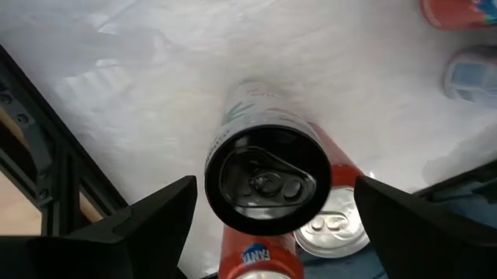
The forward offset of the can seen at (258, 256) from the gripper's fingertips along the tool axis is 4.3 cm.
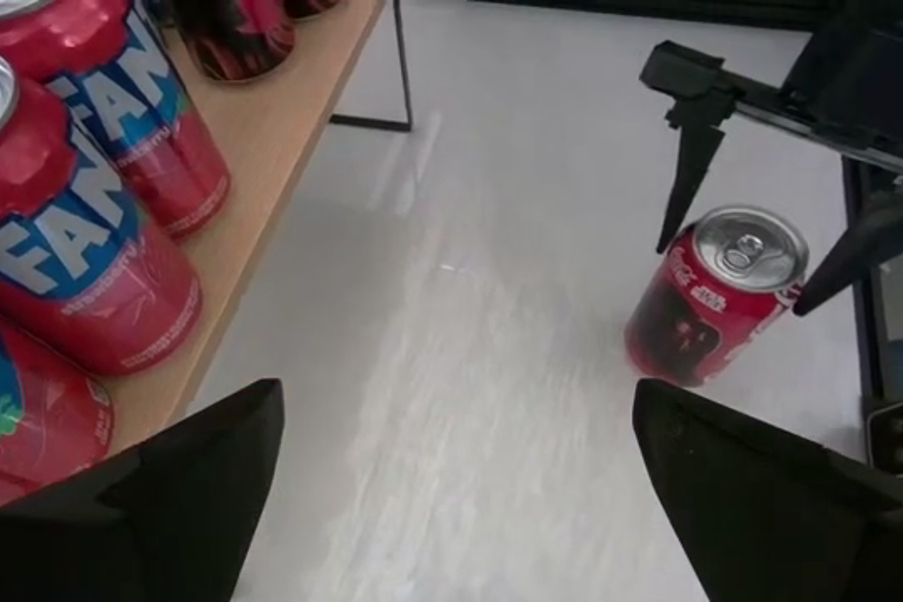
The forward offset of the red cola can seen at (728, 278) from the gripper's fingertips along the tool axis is 16.0 cm.
